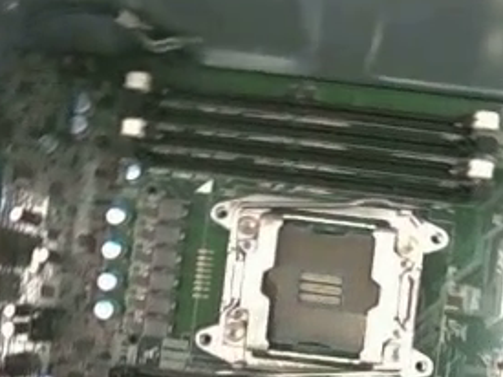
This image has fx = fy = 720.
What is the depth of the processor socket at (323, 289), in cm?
31.3
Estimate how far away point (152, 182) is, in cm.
32.0
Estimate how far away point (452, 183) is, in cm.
31.2
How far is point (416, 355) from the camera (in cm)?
31.1
